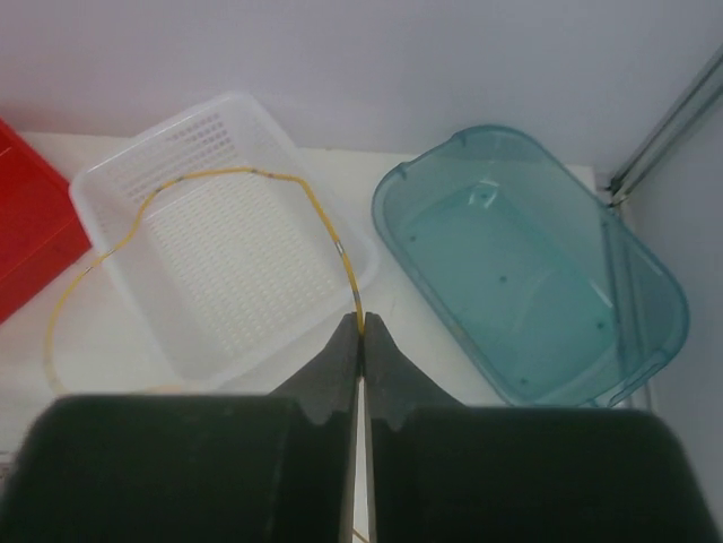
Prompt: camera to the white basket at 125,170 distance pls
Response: It's 58.7 centimeters away.

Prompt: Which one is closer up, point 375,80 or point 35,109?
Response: Going with point 375,80.

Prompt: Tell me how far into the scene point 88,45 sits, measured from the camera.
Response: I'd estimate 56.5 centimeters.

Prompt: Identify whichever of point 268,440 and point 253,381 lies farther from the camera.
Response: Point 253,381 is further.

